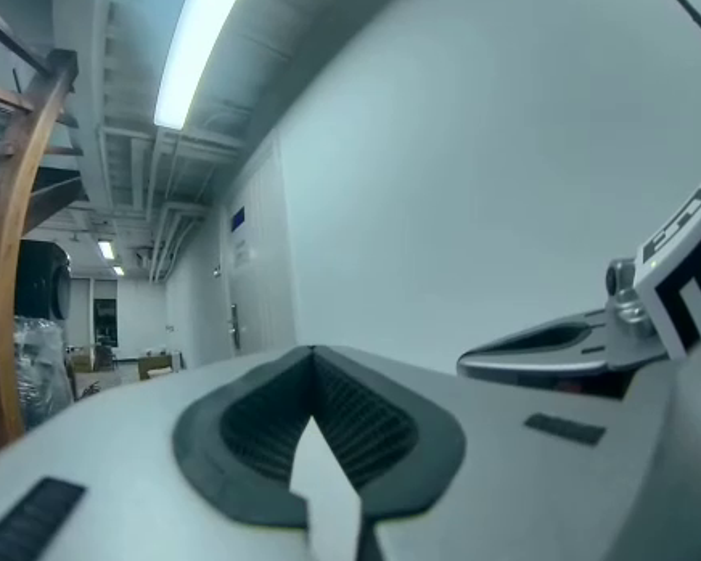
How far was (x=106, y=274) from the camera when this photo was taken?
88.95 inches

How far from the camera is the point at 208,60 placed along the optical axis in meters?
0.591

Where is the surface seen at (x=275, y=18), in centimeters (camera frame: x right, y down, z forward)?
(-30.6, -121.7, 69.0)

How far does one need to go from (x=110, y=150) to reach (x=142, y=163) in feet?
0.990

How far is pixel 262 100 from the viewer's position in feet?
3.743

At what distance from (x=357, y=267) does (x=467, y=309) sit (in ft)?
1.181

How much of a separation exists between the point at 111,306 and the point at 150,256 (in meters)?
0.879

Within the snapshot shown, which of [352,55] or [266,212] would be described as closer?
[352,55]

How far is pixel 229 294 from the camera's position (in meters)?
1.601

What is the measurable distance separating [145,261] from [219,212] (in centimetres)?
183.5

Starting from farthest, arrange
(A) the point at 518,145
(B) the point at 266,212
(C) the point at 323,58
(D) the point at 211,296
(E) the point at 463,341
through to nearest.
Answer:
(D) the point at 211,296
(B) the point at 266,212
(C) the point at 323,58
(E) the point at 463,341
(A) the point at 518,145

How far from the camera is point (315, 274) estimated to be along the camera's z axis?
95.6 cm

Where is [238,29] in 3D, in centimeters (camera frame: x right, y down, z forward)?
(-49.3, -117.5, 68.4)

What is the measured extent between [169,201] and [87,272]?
1.894m

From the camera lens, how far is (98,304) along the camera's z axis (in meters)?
2.185

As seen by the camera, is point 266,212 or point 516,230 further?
point 266,212

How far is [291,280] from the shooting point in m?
1.070

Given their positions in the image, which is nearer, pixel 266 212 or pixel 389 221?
pixel 389 221

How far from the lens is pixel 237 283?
4.923 ft

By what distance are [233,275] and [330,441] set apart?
5.346ft

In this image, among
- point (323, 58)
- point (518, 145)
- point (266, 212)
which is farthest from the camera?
point (266, 212)

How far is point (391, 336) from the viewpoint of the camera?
2.441 ft

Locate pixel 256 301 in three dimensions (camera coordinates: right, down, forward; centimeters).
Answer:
(-52.8, 13.2, 132.4)
